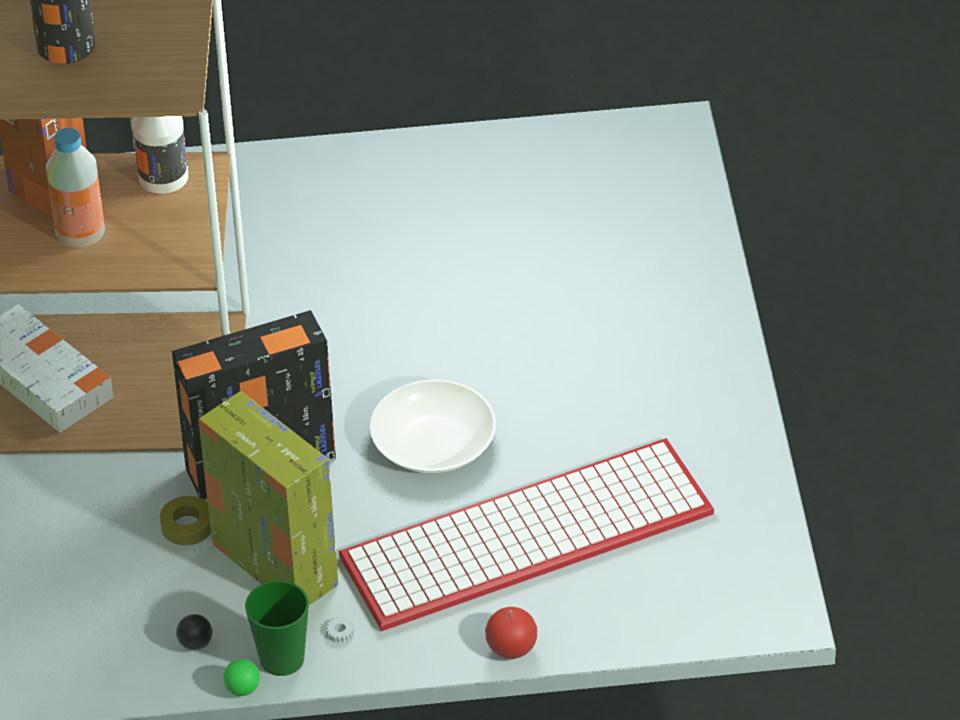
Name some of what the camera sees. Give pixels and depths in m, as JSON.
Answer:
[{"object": "box", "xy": [263, 374], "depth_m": 4.304}]

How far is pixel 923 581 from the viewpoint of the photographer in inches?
203.04

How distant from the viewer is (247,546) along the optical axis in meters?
4.284

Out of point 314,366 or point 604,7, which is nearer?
point 314,366

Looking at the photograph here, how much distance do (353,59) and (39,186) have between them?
5.584ft

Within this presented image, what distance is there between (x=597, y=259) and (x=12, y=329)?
754mm

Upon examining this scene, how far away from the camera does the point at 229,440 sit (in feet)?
13.704

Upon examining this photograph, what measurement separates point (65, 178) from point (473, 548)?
649 mm

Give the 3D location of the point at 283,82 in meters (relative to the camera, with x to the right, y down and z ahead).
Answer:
(-0.321, -0.453, 5.949)

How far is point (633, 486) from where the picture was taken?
4.386 meters

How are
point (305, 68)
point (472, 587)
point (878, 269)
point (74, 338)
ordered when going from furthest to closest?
point (305, 68) → point (878, 269) → point (74, 338) → point (472, 587)

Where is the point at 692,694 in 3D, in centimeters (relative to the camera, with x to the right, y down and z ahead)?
(29.3, 46.1, 502.2)

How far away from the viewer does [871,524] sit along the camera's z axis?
17.178 feet

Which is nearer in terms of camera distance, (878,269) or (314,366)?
(314,366)

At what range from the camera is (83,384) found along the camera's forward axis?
449.2 cm

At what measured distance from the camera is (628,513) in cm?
435.5

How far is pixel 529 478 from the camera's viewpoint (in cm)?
442.2

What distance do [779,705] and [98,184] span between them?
1311 millimetres
